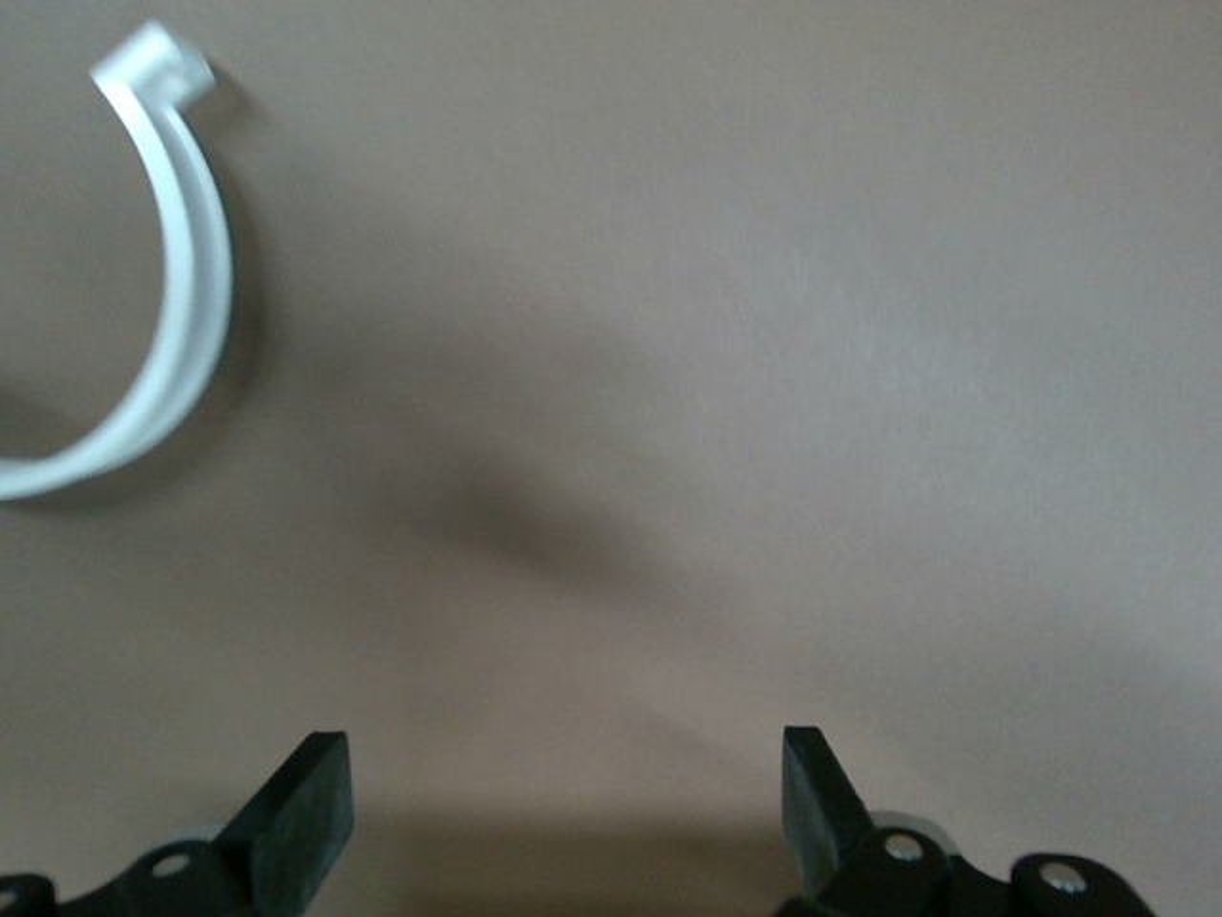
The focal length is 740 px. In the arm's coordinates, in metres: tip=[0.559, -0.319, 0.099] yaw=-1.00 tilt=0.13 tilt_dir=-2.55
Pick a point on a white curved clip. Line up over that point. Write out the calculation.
White curved clip: at (155, 75)
Where the gripper would land: (587, 574)
Offset right in the picture: about -0.124 m
Offset up in the picture: about 0.166 m
Picture right, in the arm's axes = (cos(yaw), sin(yaw)) = (cos(-1.00), sin(-1.00)) = (0.540, -0.841)
Picture up, in the arm's axes = (-sin(yaw), cos(yaw)) = (0.841, 0.540)
Move = offset right * picture right + offset up * picture up = -0.124 * (0.540, -0.841) + 0.166 * (0.841, 0.540) = (0.073, 0.194) m
Goal = tip + move = (0.559, -0.319) + (0.073, 0.194) = (0.632, -0.125) m
Length of the move = sqrt(0.073^2 + 0.194^2) = 0.207 m
Lined up already (within 0.02 m)? 0.207 >= 0.02, so no
